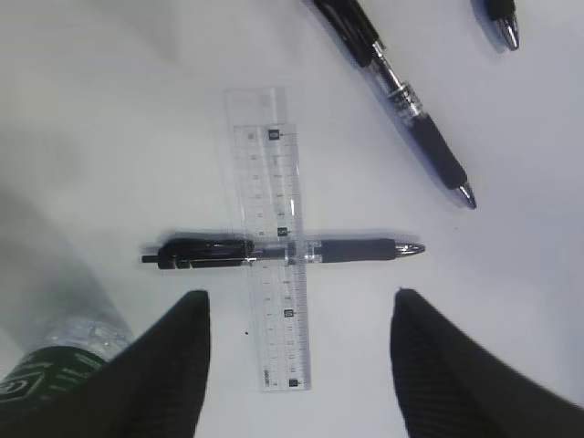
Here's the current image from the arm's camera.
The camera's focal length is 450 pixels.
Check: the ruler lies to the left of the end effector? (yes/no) Yes
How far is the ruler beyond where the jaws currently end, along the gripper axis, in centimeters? 12
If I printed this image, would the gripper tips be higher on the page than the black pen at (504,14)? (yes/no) No
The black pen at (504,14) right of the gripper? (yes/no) Yes
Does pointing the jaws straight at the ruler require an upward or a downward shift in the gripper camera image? up
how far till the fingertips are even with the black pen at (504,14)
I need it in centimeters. 11
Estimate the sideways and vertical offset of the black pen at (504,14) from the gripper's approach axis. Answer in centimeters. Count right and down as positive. (9, -8)
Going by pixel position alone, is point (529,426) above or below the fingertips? Below
